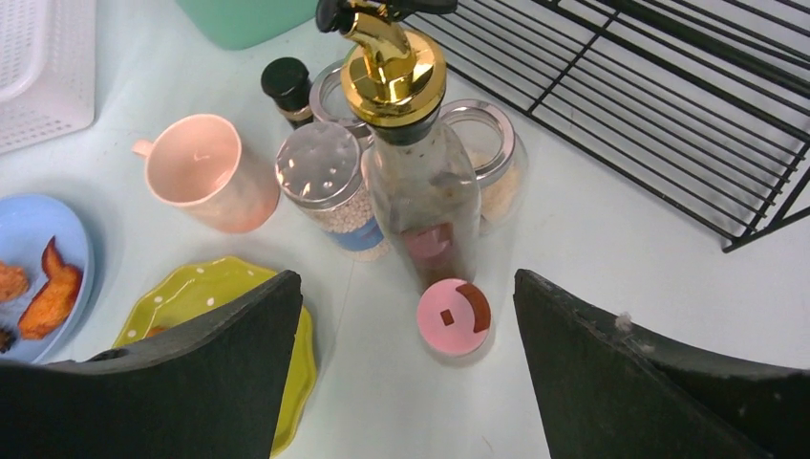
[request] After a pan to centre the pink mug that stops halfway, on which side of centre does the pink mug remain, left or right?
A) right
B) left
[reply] B)
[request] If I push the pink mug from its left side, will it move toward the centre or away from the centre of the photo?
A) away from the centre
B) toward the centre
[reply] B)
